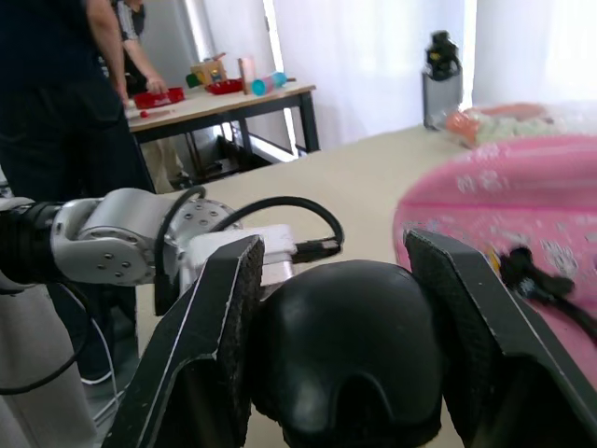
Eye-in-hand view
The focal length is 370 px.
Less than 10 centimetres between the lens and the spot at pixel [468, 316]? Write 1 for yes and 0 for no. 1
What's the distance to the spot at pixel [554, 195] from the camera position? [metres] 0.221 metres.
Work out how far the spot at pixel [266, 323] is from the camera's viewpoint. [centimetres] 7.4 centimetres.
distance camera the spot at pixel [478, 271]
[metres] 0.069 metres.
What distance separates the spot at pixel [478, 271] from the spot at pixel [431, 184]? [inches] 8.2 inches.
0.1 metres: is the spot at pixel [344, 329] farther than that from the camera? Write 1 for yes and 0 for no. 0
